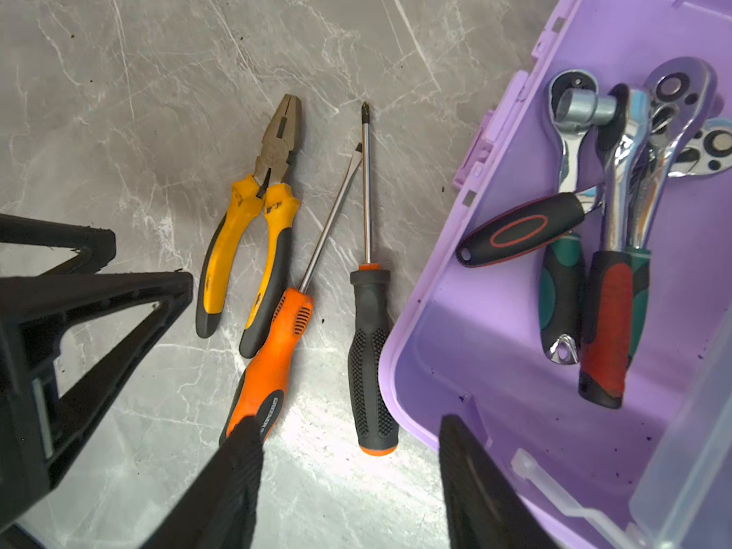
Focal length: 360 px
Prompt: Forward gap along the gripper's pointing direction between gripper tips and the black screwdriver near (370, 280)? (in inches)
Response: 4.4 inches.

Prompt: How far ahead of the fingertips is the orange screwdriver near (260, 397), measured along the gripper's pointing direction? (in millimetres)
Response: The orange screwdriver near (260, 397) is 86 millimetres ahead.

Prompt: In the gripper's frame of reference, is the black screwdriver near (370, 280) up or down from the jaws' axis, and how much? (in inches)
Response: The gripper's vertical error to the black screwdriver near (370, 280), expressed in its own frame, is 1.2 inches down.

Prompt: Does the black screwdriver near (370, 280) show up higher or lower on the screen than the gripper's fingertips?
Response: The black screwdriver near (370, 280) is higher in the 2D image.

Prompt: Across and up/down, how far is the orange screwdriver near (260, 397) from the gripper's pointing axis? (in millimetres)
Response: The gripper should go 50 millimetres to the left and 91 millimetres down.

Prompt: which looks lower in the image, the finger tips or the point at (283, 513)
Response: The point at (283, 513) is lower in the image.

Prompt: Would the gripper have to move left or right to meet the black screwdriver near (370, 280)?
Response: Right, as far as I can tell.

